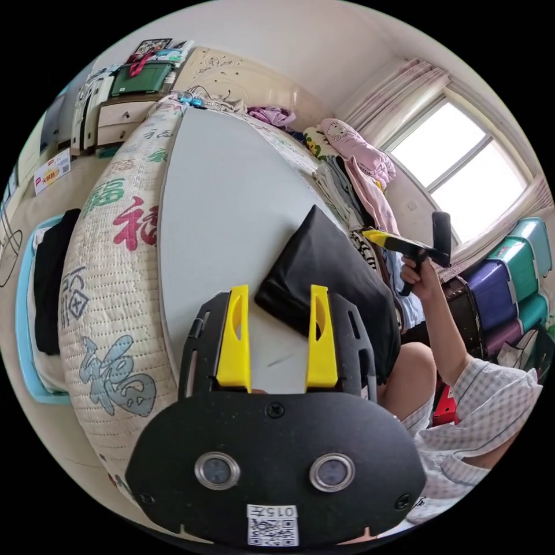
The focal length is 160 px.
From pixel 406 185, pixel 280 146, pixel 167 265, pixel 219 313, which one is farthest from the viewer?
pixel 406 185

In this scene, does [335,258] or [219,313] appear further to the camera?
[335,258]

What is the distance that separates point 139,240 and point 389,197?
202.2cm

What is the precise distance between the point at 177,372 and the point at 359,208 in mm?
733

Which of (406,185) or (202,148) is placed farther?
(406,185)

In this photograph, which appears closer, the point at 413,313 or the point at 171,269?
the point at 171,269

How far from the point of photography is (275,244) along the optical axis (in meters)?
0.28

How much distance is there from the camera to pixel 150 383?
10.5 centimetres

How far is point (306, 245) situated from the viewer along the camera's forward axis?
0.838 ft

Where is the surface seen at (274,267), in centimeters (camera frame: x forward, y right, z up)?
(22.4, -0.6, 2.1)

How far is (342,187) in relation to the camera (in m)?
0.61

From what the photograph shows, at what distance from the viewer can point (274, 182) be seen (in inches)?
16.52

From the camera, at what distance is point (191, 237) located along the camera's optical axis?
0.20 metres

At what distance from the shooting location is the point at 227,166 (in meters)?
0.34

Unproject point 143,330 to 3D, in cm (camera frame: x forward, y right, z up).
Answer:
(12.5, -13.8, -4.8)

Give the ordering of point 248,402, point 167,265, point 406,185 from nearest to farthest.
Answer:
point 248,402
point 167,265
point 406,185

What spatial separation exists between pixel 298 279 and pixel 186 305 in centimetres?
14.2

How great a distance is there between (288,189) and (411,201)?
1634 mm

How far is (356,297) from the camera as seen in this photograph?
27.1 cm

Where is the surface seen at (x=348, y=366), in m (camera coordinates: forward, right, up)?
(0.064, 0.032, -0.038)

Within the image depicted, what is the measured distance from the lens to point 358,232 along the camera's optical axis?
0.56 m

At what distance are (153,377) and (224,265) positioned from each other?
0.509 feet

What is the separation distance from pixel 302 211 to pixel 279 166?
28.0cm
